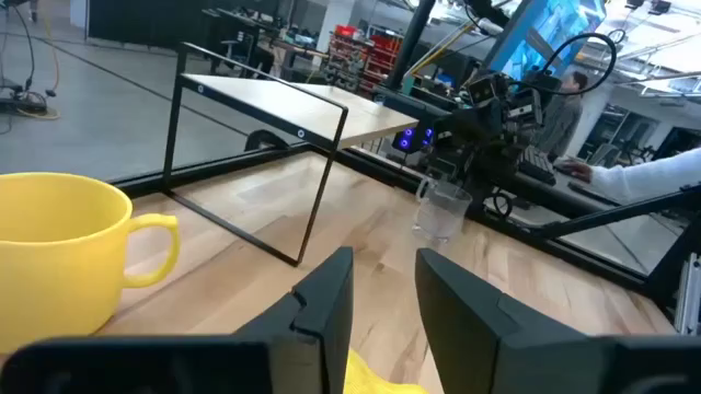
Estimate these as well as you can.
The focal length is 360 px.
sideways alignment to the yellow mug (cm; count right as positive) = -22
TCP correction for the yellow cloth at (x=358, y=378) (cm; count right and up as positive) = [-1, -18]
approach-axis distance from the jaw tips to the yellow cloth (cm) = 12
